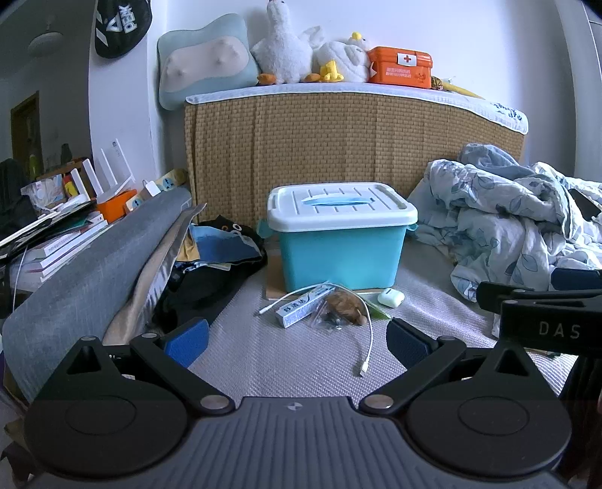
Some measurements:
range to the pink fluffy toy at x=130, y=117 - Not in frame.
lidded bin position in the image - x=341, y=241
